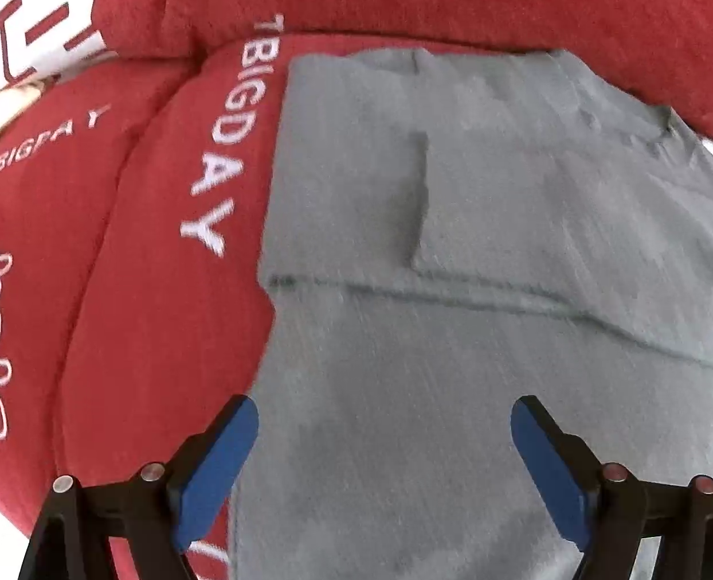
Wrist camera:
[request] Quick one: depth of the partly folded grey garment at column 496, row 255? (Unit: centimetres) Roughly is fine. Number only.
[reply] 15
[request] What distance is the red cushioned seat at column 152, row 312 from the camera at? (Unit: centimetres) Roughly is fine. Number only.
[reply] 18
[request] Give the depth of the spot at pixel column 331, row 534 relative to the camera. (Unit: centimetres) Roughly is fine. Number only.
[reply] 13
[request] Depth reading at the spot at pixel column 477, row 521? (Unit: centimetres) Roughly is fine. Number only.
[reply] 13
